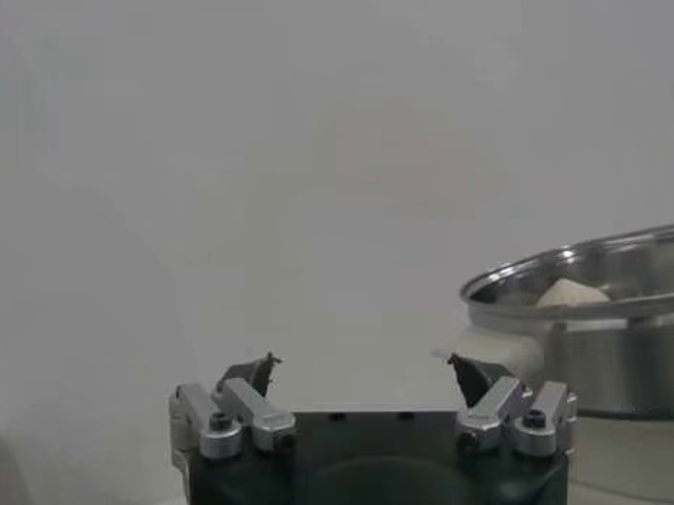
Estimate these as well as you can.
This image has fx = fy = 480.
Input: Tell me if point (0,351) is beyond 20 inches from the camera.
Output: Yes.
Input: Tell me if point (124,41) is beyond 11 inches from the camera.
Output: Yes.
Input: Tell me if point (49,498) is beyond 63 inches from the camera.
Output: No.
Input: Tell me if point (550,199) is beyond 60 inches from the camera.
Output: No.
